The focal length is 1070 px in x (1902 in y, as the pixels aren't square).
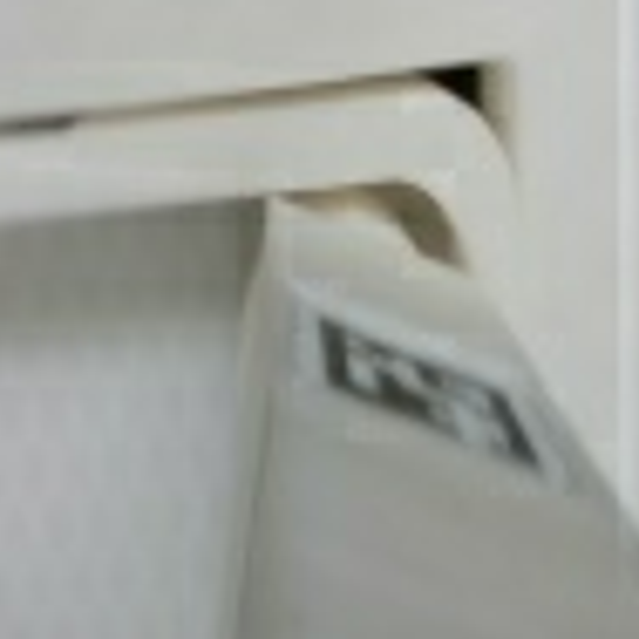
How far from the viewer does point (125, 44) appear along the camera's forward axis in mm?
151

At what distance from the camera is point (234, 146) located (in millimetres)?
153

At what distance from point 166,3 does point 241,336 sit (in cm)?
4.0

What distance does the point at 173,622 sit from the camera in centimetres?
18.5

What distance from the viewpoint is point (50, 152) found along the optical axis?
152 mm

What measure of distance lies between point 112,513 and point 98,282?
0.073ft

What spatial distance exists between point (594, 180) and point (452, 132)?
0.070ft

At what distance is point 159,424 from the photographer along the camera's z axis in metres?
0.182

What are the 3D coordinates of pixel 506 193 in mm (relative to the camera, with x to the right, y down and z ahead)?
(27, -10, 155)

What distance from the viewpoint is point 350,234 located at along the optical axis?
0.511ft

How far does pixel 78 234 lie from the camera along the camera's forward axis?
0.586 feet

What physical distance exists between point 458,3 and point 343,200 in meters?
0.023

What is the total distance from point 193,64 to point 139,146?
0.010 meters

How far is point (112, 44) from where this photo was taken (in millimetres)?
151

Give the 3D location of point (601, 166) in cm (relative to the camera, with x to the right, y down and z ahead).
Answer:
(4.1, -1.3, 15.5)

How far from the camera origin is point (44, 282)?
179 mm

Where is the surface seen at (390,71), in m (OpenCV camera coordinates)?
(0.010, -0.020, 0.154)

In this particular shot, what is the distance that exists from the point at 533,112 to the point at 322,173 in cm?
3.1
